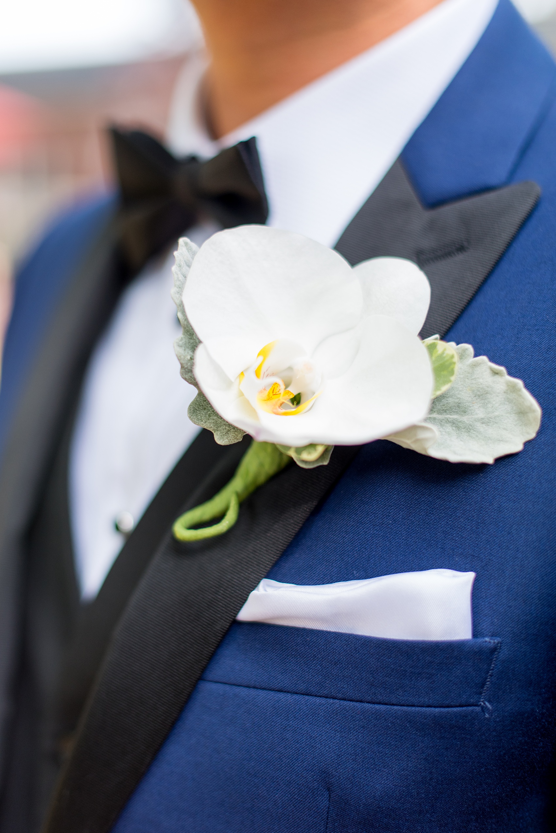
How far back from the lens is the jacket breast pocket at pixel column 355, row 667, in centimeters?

24.8 centimeters.

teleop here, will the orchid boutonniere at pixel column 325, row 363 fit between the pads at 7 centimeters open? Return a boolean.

False

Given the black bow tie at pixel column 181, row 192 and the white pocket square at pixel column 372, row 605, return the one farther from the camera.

The black bow tie.

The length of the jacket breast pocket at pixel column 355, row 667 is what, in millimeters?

104 millimeters.

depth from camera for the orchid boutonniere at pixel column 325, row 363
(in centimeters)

22.9 centimeters.

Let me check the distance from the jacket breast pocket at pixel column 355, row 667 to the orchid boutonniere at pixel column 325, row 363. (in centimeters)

11.5 centimeters.

